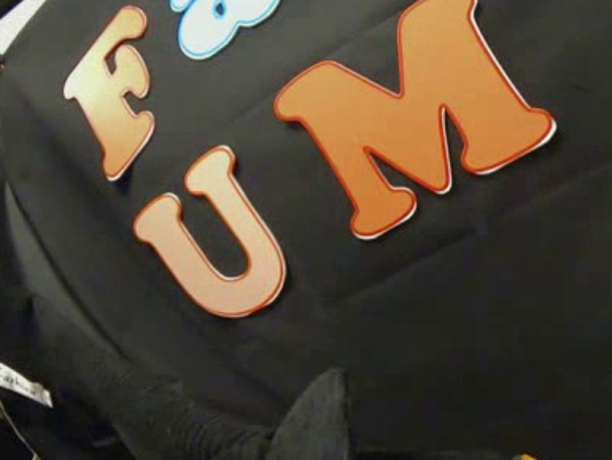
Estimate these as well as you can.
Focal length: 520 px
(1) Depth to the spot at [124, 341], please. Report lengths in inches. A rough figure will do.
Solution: Approximately 47 inches.
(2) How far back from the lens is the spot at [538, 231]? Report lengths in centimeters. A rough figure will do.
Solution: 76 centimeters.
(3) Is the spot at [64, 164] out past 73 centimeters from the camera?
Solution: yes
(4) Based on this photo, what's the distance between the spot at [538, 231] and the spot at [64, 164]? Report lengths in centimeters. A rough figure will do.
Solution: roughly 113 centimeters
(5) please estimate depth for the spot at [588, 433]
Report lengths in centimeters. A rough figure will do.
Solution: Depth: 82 centimeters.
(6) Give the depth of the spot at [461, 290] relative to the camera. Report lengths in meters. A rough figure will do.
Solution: The camera is 0.84 meters from the spot at [461, 290].
